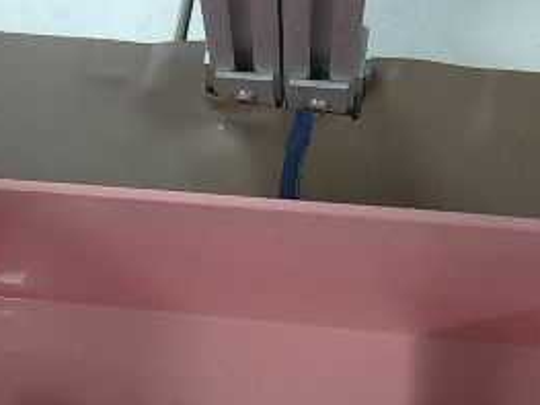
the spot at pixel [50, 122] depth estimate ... 43.8 cm
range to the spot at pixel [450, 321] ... 37.3 cm
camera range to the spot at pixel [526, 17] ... 53.0 cm
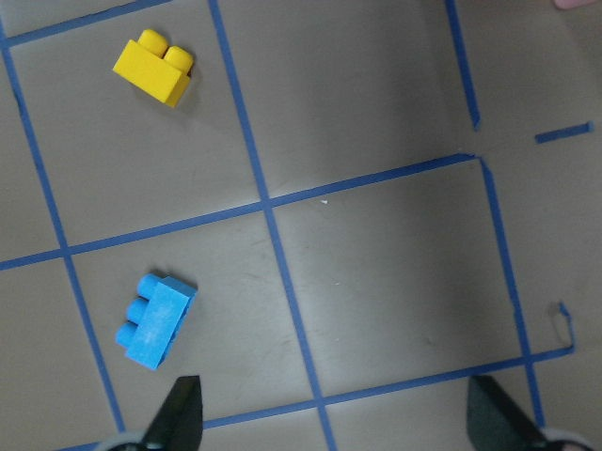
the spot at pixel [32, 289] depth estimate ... 50.7 cm
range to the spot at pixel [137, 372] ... 51.1 cm
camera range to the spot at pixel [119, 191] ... 48.9 cm
